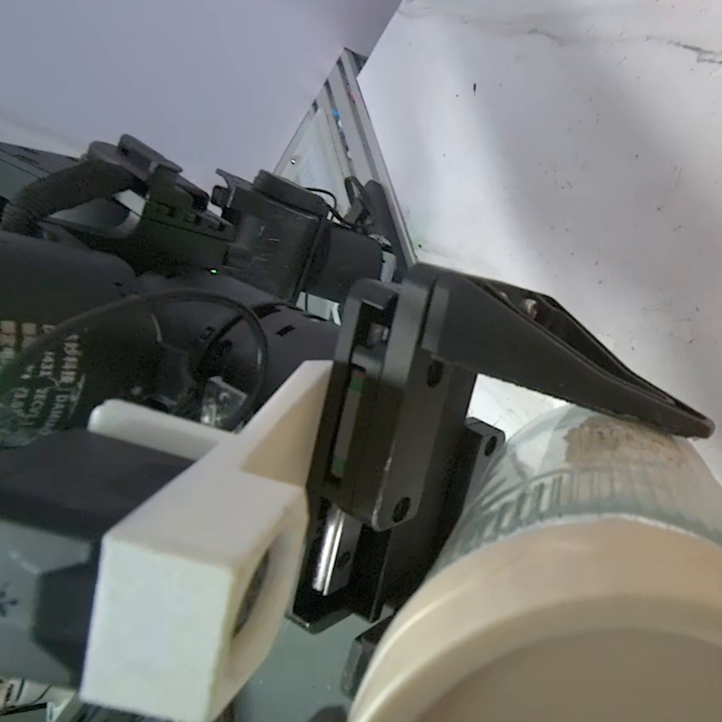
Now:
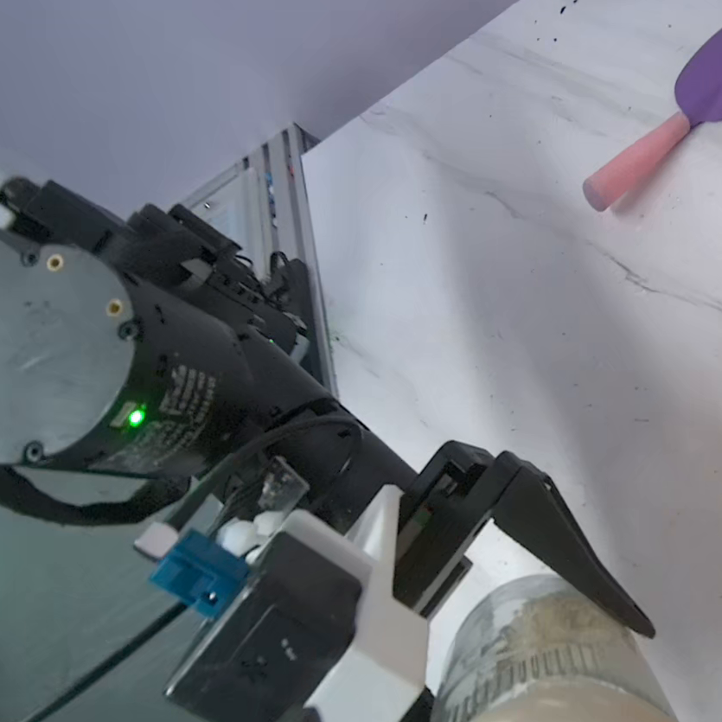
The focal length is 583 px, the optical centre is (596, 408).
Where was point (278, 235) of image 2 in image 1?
[354, 165]
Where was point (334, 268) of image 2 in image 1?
[404, 177]
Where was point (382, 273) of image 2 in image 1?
[446, 164]
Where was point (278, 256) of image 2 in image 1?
[352, 183]
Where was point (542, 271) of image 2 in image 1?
[601, 94]
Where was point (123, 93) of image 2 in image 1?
[190, 72]
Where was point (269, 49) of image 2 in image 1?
out of view
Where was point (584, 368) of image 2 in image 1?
[665, 186]
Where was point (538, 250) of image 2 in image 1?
[592, 71]
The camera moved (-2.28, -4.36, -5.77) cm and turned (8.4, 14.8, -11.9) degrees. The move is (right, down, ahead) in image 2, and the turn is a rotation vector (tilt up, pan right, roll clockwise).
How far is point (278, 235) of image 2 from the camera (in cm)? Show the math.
Match in image 1: (354, 165)
Lens distortion: small, but non-square pixels can throw off triangulation
Depth by eye ≈ 62.6 cm
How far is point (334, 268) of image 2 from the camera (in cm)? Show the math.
Match in image 1: (404, 177)
Lens distortion: small, but non-square pixels can throw off triangulation
Depth by eye ≈ 57.4 cm
